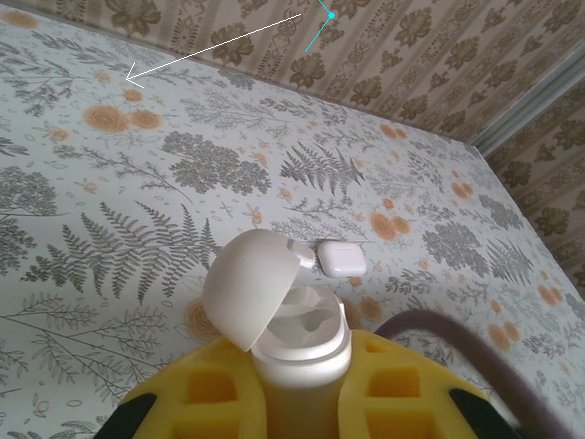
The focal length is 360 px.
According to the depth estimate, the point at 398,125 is 0.734 m from the camera.
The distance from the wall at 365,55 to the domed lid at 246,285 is 0.654 m.
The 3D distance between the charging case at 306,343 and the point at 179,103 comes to 0.438 m.
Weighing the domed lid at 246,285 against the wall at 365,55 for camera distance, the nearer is the domed lid.
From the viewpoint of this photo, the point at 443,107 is 0.800 m away.
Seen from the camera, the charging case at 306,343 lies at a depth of 0.068 m.
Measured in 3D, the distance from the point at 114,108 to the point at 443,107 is 0.687 m.
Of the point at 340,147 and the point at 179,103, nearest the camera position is the point at 179,103.
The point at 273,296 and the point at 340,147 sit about 0.526 m from each other.
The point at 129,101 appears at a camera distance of 0.406 m.
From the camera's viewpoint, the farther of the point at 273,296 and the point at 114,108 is the point at 114,108.
